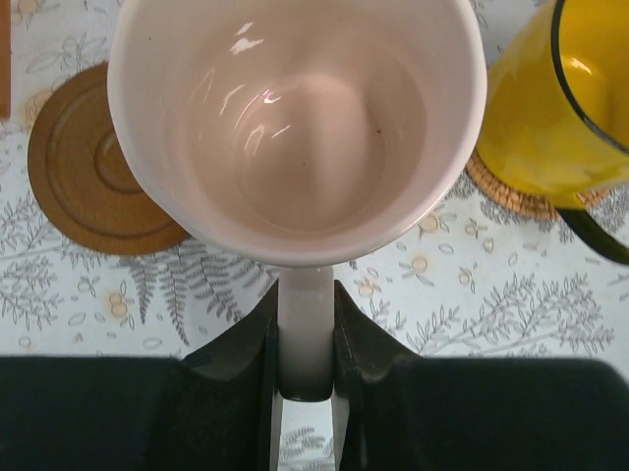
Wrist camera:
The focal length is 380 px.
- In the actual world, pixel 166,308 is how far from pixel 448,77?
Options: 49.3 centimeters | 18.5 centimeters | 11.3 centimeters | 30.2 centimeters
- 18.5 centimeters
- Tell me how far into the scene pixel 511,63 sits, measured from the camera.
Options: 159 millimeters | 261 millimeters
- 159 millimeters
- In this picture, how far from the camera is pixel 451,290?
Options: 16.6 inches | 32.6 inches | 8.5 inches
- 8.5 inches
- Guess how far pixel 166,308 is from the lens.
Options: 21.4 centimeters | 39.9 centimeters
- 21.4 centimeters
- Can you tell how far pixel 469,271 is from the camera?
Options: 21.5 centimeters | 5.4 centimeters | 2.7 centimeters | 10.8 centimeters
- 21.5 centimeters
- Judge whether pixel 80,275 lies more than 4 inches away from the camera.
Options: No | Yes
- Yes
